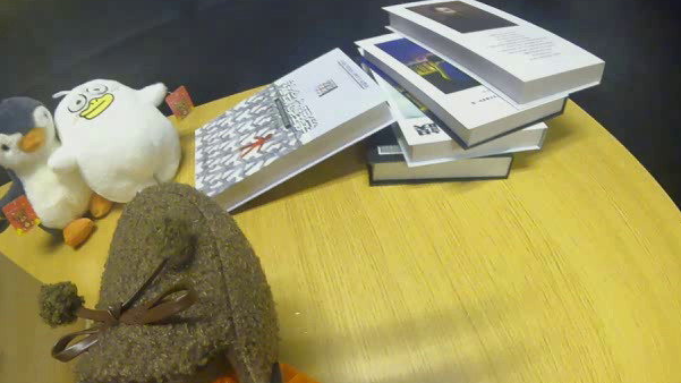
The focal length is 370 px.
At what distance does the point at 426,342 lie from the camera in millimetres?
271

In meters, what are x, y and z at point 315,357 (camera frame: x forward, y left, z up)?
(0.269, 0.015, -0.154)

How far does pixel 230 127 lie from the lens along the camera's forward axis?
0.460m

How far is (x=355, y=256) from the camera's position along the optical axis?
346 millimetres

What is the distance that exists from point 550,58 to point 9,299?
1.916 ft

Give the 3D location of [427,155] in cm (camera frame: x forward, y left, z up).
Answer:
(36.5, -9.0, 4.2)

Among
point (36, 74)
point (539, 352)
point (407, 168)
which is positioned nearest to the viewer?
point (539, 352)

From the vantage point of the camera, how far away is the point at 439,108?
362 millimetres

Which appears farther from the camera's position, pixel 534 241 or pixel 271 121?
pixel 271 121

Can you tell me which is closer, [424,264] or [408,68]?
[424,264]

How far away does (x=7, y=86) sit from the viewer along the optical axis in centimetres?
44.5

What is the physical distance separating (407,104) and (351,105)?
0.220 ft

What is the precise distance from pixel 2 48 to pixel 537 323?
2.957 feet

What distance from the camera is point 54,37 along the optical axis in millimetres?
444

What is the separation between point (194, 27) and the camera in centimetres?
55.8

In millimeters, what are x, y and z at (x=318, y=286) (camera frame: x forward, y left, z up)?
(326, 18, -99)

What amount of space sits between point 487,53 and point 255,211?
0.333 m

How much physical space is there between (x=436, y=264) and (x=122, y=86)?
0.457 meters

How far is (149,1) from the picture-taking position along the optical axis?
48.8 centimetres

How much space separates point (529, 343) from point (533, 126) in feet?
0.799

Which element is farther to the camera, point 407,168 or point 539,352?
point 407,168

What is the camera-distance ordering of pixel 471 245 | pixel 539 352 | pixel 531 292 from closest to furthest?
pixel 539 352 → pixel 531 292 → pixel 471 245

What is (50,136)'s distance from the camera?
33.9 cm
